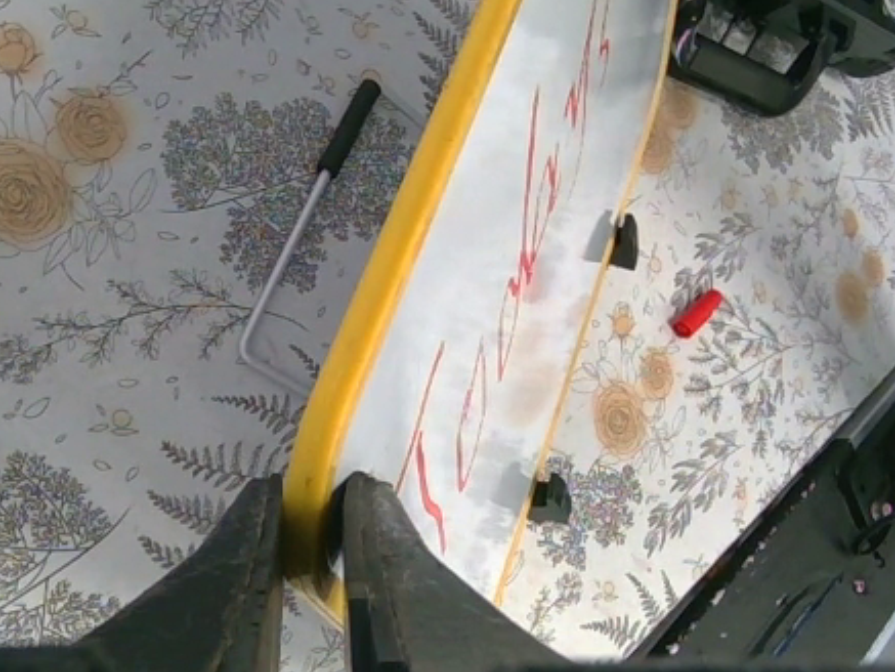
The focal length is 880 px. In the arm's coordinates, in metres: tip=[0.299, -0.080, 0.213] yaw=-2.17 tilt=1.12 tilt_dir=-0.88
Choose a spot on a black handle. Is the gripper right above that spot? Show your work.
Black handle: pixel (365, 99)
Spot straight below the gripper: (54, 520)
Offset right in the image ≈ 0.128 m
Offset up in the image ≈ 0.195 m
Image right, in the arm's axes = (cos(yaw), sin(yaw)) = (cos(-2.17), sin(-2.17)) = (-0.564, -0.826)
Image up, in the arm's axes = (-sin(yaw), cos(yaw)) = (0.826, -0.564)
Move = offset right · image right + offset up · image up = 0.128 · (-0.564, -0.826) + 0.195 · (0.826, -0.564) = (0.089, -0.216) m
New position = tip + move = (0.299, -0.080) + (0.089, -0.216) = (0.388, -0.296) m
Length of the move = √(0.089² + (-0.216)²) = 0.234 m
Lined up (within 0.02 m)? 0.234 ≥ 0.02, so no
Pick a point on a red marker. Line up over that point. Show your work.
Red marker: pixel (703, 308)
Spot straight below the gripper: (54, 520)
Offset right in the image ≈ 0.364 m
Offset up in the image ≈ 0.128 m
Image right, in the arm's axes = (cos(yaw), sin(yaw)) = (cos(-2.17), sin(-2.17)) = (-0.564, -0.826)
Image up, in the arm's axes = (-sin(yaw), cos(yaw)) = (0.826, -0.564)
Move = offset right · image right + offset up · image up = 0.364 · (-0.564, -0.826) + 0.128 · (0.826, -0.564) = (-0.100, -0.373) m
New position = tip + move = (0.299, -0.080) + (-0.100, -0.373) = (0.199, -0.453) m
Length of the move = √((-0.100)² + (-0.373)²) = 0.386 m
Lined up to begin with (within 0.02 m)? 0.386 ≥ 0.02, so no
